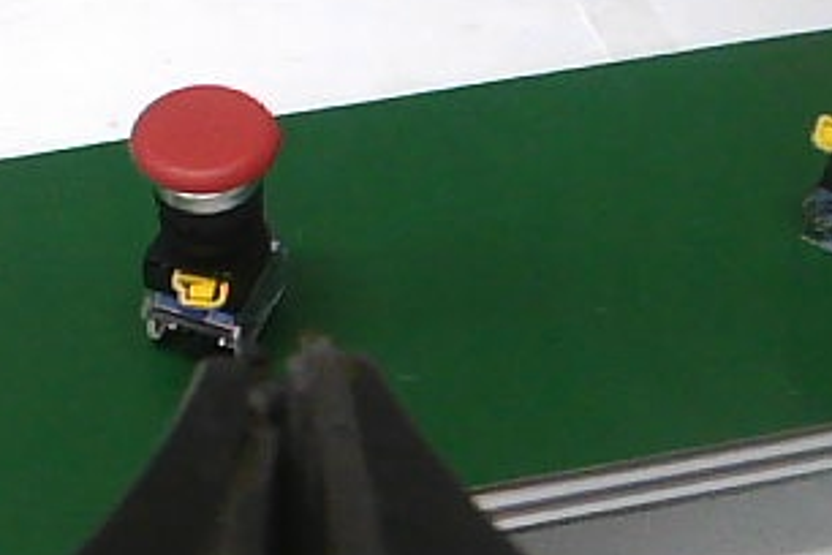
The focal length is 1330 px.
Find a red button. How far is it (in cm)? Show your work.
Pixel: (205, 137)
Edge pixels: (131, 138), (281, 138)
Apparent span = 281 − 131 = 150 px
Physical span ≈ 3.7 cm
Depth = focal length × physical span / apparent span = 1330 × 3.7 / 150 = 32.8 cm
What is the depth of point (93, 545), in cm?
8.4
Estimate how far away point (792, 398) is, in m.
0.361
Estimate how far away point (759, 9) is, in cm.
57.9
